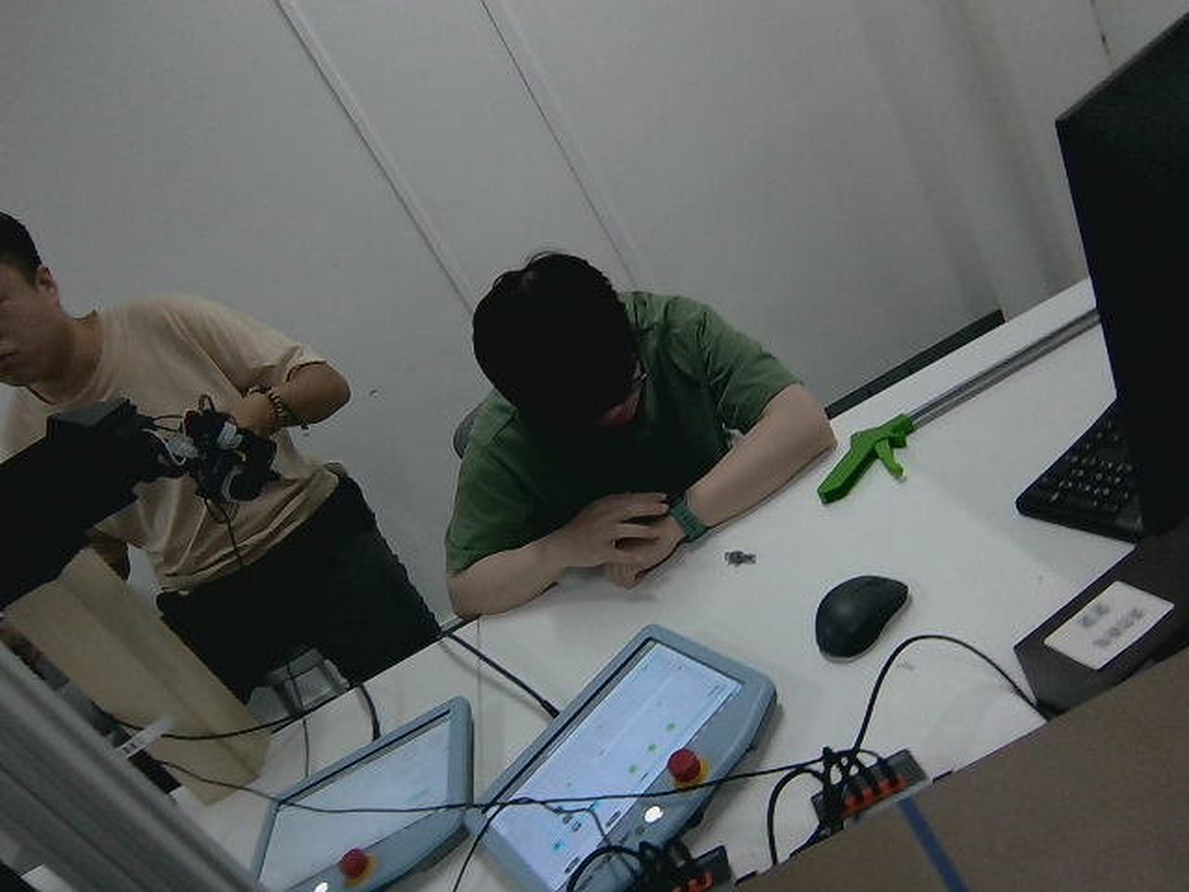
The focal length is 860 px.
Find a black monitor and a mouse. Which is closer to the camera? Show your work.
Black monitor: at (1124, 134), depth ≈ 48.0 cm
Mouse: at (861, 604), depth ≈ 85.1 cm
Comparison: 48.0 < 85.1
Closer: black monitor
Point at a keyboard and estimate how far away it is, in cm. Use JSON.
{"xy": [1084, 491], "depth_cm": 84.1}
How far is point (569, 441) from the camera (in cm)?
122.9
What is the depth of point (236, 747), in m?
1.21
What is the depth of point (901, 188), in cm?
238.4
